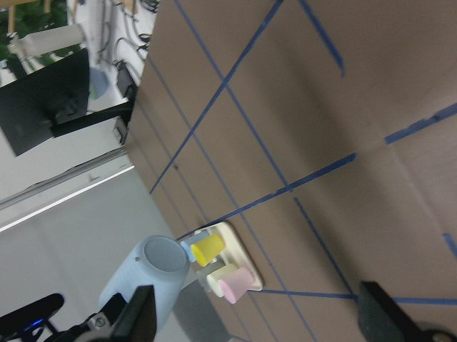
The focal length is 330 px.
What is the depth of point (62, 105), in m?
1.154
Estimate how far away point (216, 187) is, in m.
0.889
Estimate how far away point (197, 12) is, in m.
0.618
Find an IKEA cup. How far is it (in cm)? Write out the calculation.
Pixel: (233, 285)
Opposite edges: (223, 294), (249, 269)
Size in the image = √((249 - 223)² + (294 - 269)²) = 36 px
Real size ≈ 10.0 cm
Distance from the camera = focal length · real size / size in the image = 330 · 10.0 / 36 = 91.7 cm
